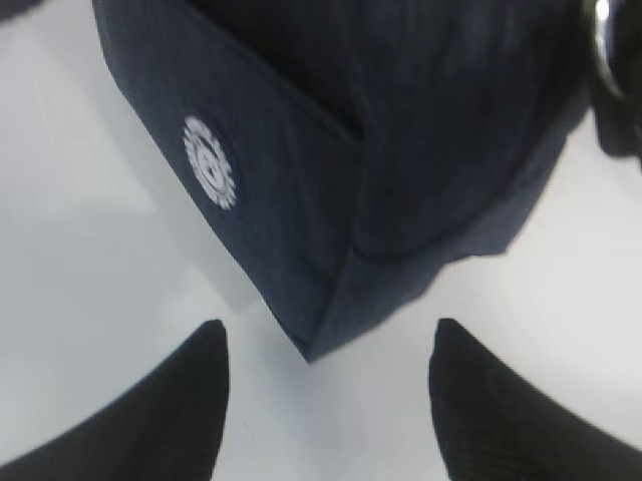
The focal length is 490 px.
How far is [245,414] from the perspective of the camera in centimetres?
23.9

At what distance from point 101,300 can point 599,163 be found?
0.320 meters

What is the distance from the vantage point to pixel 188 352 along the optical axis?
99mm

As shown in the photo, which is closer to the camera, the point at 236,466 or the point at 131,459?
the point at 131,459

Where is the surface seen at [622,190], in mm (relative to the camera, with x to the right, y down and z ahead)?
(200, -22, 331)

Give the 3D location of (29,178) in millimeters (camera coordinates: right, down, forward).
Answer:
(-157, -24, 268)

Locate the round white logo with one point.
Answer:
(212, 163)

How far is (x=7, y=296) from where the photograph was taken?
9.59 inches

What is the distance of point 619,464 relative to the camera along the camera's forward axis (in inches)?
2.51

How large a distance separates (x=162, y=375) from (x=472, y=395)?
0.057 metres

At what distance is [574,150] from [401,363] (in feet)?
0.638

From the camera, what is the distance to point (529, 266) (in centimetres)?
30.0

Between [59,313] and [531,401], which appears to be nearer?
[531,401]

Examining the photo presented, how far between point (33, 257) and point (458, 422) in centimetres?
23.3

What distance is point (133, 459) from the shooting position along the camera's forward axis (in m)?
0.066

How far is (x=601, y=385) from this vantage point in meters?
0.279

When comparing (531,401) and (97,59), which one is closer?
(531,401)

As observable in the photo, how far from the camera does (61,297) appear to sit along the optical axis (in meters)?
0.247
